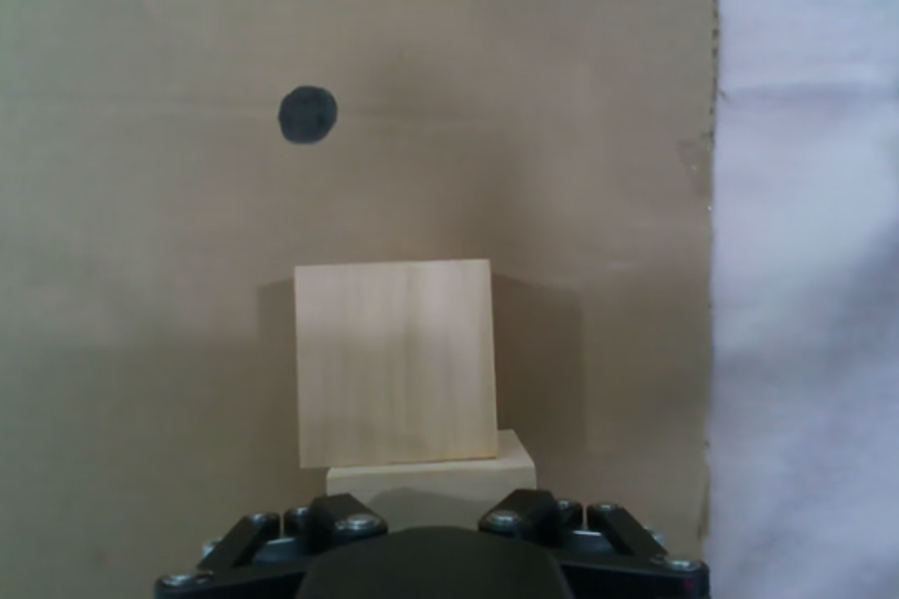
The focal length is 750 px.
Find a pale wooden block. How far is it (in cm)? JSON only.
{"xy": [395, 316], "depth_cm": 19.3}
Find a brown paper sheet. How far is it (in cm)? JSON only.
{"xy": [139, 210], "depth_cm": 28.2}
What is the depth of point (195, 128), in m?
0.284
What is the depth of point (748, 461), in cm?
29.3
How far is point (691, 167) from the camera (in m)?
0.294
